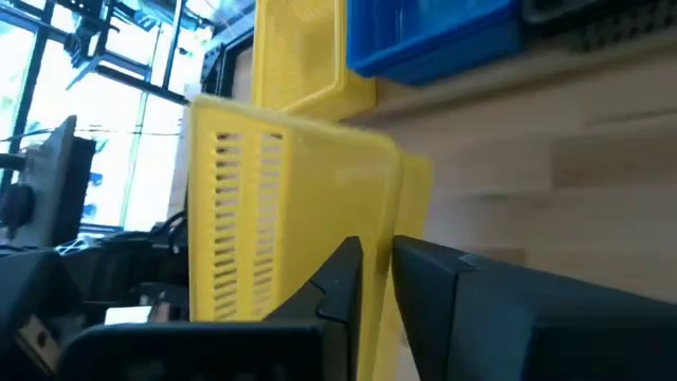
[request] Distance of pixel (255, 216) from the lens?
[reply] approximately 7.2in
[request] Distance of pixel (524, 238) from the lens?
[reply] approximately 10.1in
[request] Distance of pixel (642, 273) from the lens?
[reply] approximately 8.3in
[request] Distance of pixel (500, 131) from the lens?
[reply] approximately 11.1in
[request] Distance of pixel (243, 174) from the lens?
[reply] approximately 7.0in
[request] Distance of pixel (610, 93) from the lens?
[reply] approximately 9.4in
